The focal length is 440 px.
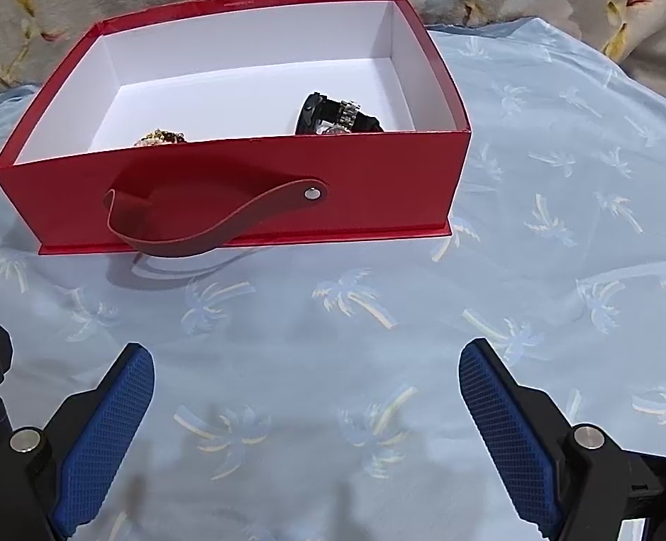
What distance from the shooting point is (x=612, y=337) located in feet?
0.807

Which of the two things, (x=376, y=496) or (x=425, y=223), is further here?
(x=425, y=223)

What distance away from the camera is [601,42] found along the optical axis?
45.6 centimetres

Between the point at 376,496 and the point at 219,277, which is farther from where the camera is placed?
the point at 219,277

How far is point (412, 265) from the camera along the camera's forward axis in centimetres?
29.4

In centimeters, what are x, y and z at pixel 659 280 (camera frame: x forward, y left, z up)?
(27.5, -25.7, -1.4)

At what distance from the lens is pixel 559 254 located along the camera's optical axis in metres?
0.297

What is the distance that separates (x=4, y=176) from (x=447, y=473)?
330 millimetres

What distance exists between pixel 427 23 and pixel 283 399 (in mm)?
486

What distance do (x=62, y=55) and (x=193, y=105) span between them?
0.892ft

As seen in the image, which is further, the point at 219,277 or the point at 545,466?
the point at 219,277

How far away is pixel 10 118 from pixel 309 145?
0.478 meters

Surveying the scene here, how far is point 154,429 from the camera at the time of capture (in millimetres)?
214

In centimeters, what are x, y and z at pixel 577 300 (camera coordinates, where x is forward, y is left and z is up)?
(26.8, -16.8, -2.4)

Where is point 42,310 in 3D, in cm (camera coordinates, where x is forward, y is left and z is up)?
(26.3, 20.6, -3.3)

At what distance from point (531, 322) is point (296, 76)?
1.091ft

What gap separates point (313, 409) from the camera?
22.6 centimetres

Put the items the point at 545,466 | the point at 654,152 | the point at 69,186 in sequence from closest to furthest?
the point at 545,466 → the point at 69,186 → the point at 654,152

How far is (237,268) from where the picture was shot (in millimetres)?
292

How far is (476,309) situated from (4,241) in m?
0.386

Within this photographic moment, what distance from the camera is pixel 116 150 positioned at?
0.766 feet

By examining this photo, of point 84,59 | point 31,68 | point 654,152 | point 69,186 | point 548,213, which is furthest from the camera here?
point 31,68

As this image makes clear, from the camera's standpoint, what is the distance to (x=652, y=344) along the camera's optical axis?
239mm
